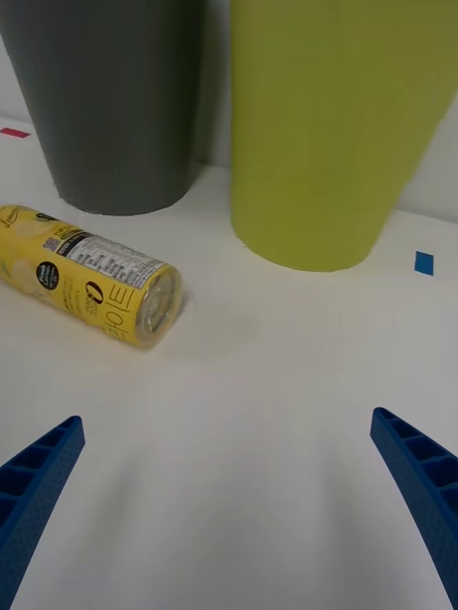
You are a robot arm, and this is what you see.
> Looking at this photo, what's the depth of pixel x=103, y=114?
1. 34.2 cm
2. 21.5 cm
1.
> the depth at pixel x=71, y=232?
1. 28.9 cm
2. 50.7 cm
1.
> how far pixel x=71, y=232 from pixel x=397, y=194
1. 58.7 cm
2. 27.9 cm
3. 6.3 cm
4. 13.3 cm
2.
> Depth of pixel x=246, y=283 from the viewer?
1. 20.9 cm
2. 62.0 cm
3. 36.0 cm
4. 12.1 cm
3.
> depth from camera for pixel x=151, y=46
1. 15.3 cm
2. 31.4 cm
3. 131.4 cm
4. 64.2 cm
2.
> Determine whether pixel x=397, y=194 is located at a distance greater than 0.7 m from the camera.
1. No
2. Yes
1.
